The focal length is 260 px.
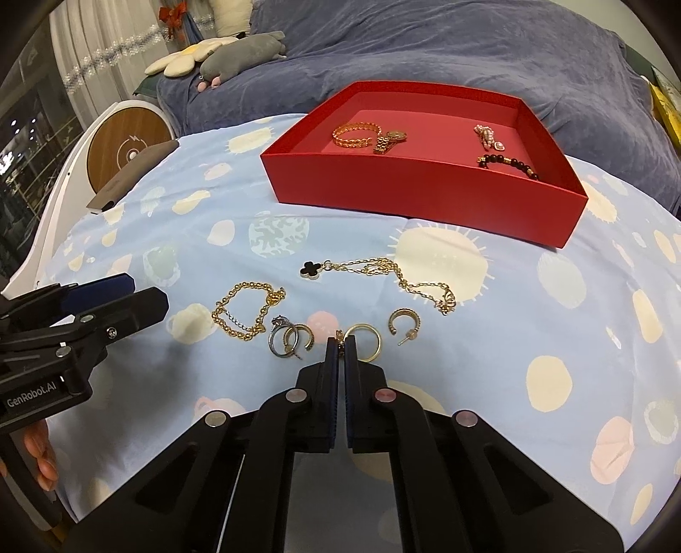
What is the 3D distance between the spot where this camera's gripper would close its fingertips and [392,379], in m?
0.030

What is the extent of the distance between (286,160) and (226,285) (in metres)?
0.100

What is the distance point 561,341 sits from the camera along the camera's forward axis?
0.370 ft

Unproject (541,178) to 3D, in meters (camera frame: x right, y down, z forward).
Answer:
(0.194, -0.095, 0.185)

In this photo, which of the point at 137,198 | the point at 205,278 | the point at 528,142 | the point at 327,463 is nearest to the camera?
the point at 327,463

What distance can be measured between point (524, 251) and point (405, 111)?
0.893ft

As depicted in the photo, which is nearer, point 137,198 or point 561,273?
point 561,273

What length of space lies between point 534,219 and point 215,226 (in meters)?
0.254

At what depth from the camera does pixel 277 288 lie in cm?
16.6

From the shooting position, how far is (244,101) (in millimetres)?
752

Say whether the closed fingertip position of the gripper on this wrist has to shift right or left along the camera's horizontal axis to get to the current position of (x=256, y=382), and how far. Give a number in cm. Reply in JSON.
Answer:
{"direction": "left", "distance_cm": 4.7}

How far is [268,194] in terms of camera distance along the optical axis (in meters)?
0.229

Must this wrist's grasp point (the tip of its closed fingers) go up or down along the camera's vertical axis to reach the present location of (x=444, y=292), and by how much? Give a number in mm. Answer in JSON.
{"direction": "up", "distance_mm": 27}

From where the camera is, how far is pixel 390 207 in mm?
182

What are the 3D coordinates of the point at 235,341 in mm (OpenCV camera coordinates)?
(-64, 39, 147)

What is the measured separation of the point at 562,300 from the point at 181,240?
31.1 centimetres

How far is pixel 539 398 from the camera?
98mm

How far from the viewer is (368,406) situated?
0.078m

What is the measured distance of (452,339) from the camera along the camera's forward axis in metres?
0.129

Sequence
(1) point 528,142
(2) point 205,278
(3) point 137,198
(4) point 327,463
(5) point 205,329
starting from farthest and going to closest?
(3) point 137,198 → (1) point 528,142 → (2) point 205,278 → (5) point 205,329 → (4) point 327,463

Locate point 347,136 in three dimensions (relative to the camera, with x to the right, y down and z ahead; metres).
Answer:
(0.008, -0.166, 0.280)

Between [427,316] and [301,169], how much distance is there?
0.134 metres

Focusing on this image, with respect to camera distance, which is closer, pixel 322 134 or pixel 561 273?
pixel 561 273

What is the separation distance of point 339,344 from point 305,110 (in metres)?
0.833

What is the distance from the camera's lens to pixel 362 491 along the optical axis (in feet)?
0.295

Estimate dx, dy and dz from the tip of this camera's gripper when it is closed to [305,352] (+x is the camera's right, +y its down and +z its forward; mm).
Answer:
(-20, 5, 9)

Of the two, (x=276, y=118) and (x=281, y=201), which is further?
(x=276, y=118)
